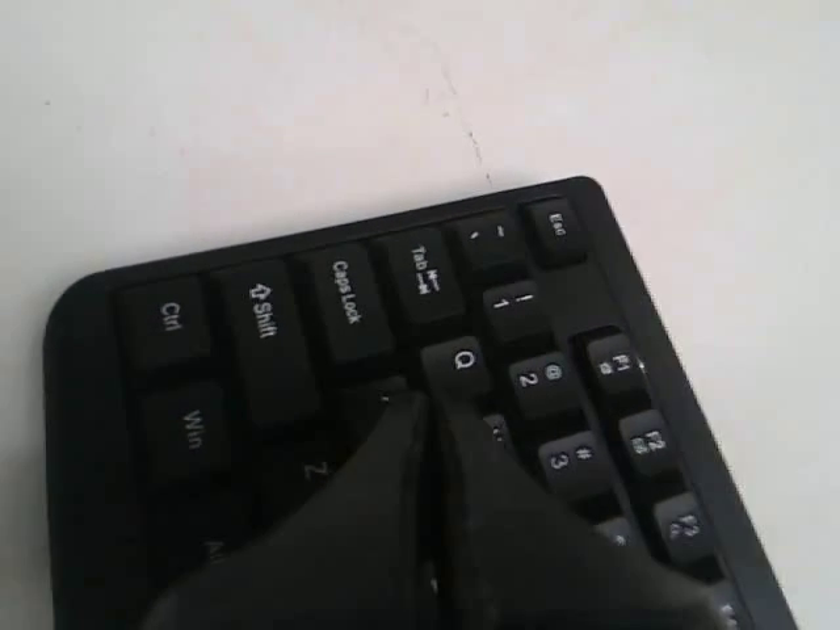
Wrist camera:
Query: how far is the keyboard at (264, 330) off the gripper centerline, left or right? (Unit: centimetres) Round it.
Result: left 4
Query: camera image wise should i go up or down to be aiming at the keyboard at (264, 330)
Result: up
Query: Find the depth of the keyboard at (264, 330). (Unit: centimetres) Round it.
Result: 14
